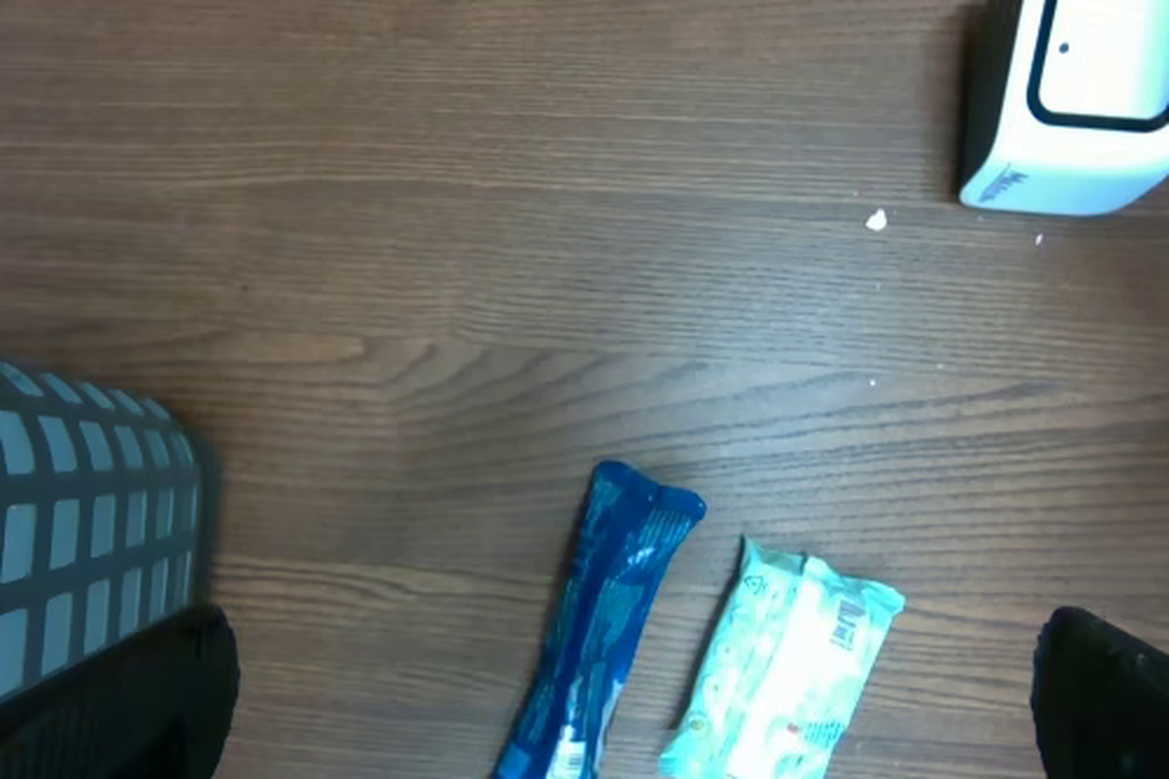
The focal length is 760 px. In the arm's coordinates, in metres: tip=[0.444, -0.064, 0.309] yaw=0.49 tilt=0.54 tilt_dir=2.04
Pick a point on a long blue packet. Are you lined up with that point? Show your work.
Long blue packet: pixel (645, 516)
Spot straight below the gripper: (614, 498)
Gap right in the image ≈ 0.016 m
Gap up in the image ≈ -0.008 m
Image right, in the arm's axes = (cos(yaw), sin(yaw)) = (cos(0.49), sin(0.49)) = (0.882, 0.471)
Image up, in the arm's axes = (-sin(yaw), cos(yaw)) = (-0.471, 0.882)
Move = gap right × image right + gap up × image up = 0.016 × (0.882, 0.471) + (-0.008) × (-0.471, 0.882) = (0.018, 0.000) m
Goal = tip + move = (0.444, -0.064) + (0.018, 0.000) = (0.462, -0.064) m
Distance to move = √(0.018² + 0.000²) = 0.018 m
Lined up (within 0.02 m)? 0.018 < 0.02, so yes
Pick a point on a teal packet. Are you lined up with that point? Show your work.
Teal packet: pixel (803, 623)
Spot straight below the gripper: (614, 498)
Gap right in the image ≈ 0.095 m
Gap up in the image ≈ -0.060 m
Image right, in the arm's axes = (cos(yaw), sin(yaw)) = (cos(0.49), sin(0.49)) = (0.882, 0.471)
Image up, in the arm's axes = (-sin(yaw), cos(yaw)) = (-0.471, 0.882)
Move = gap right × image right + gap up × image up = 0.095 × (0.882, 0.471) + (-0.060) × (-0.471, 0.882) = (0.112, -0.008) m
Goal = tip + move = (0.444, -0.064) + (0.112, -0.008) = (0.556, -0.072) m
Distance to move = √(0.112² + (-0.008)²) = 0.112 m
Lined up (within 0.02 m)? 0.112 ≥ 0.02, so no
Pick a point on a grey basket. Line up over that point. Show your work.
Grey basket: pixel (43, 474)
Spot straight below the gripper: (614, 498)
Gap right in the image ≈ -0.192 m
Gap up in the image ≈ 0.013 m
Image right, in the arm's axes = (cos(yaw), sin(yaw)) = (cos(0.49), sin(0.49)) = (0.882, 0.471)
Image up, in the arm's axes = (-sin(yaw), cos(yaw)) = (-0.471, 0.882)
Move = gap right × image right + gap up × image up = -0.192 × (0.882, 0.471) + 0.013 × (-0.471, 0.882) = (-0.175, -0.079) m
Goal = tip + move = (0.444, -0.064) + (-0.175, -0.079) = (0.269, -0.143) m
Distance to move = √((-0.175)² + (-0.079)²) = 0.192 m
Already lined up (within 0.02 m)? 0.192 ≥ 0.02, so no
